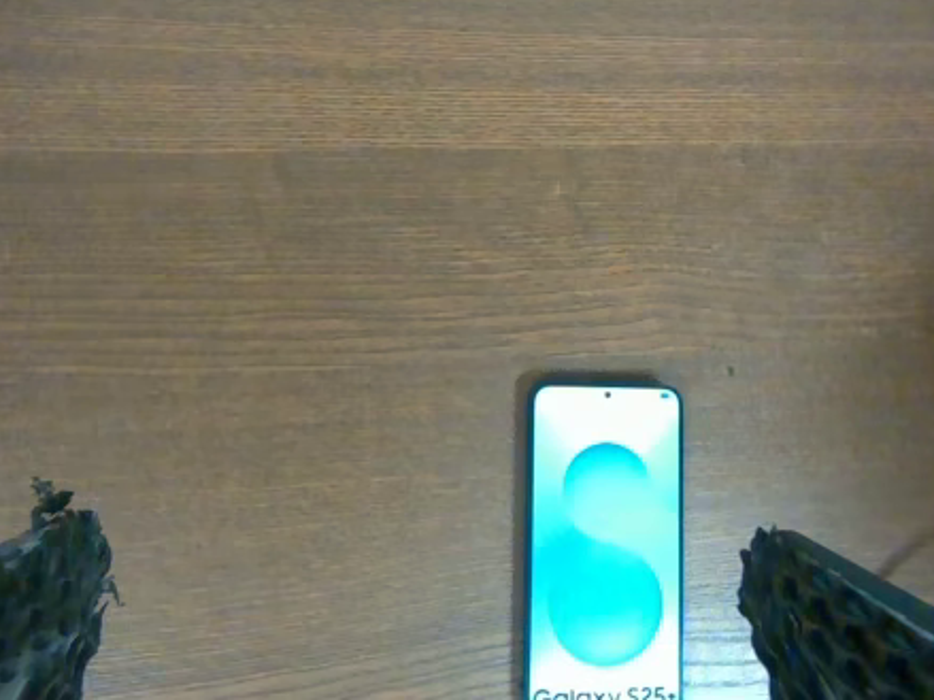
Q: How far does the TCP still need to travel forward to reach the level of the phone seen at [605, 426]?
A: 20.4 centimeters.
Q: How big is the sideways gap from the hand to the phone, and which way?
A: 8.0 centimeters to the right.
